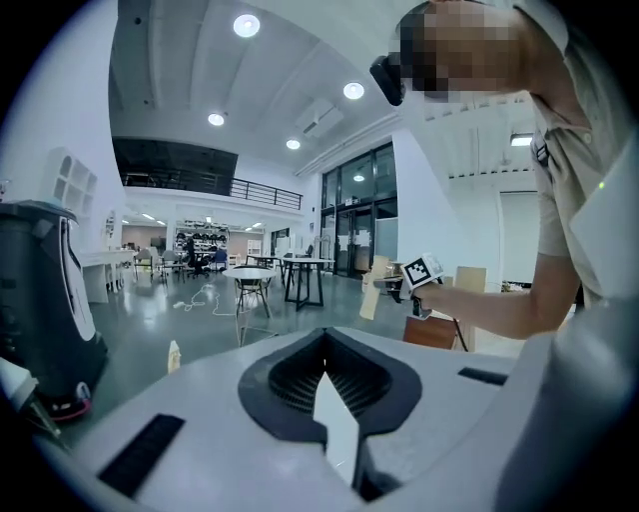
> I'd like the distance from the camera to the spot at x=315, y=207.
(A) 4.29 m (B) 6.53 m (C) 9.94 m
B
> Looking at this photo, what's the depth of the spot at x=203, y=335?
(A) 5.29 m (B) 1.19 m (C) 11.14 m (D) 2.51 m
B
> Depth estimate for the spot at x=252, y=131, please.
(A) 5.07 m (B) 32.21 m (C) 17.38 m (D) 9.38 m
A
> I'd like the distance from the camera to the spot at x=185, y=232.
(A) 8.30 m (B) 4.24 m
B
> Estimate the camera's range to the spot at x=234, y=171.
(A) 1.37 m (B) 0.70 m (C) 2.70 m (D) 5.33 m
D
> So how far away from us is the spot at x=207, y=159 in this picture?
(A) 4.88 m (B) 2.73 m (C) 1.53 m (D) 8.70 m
A
